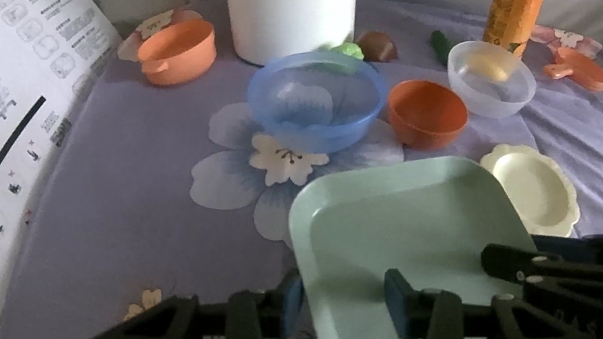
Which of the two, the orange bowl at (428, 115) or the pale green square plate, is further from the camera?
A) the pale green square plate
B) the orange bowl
B

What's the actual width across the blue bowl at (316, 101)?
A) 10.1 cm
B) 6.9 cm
A

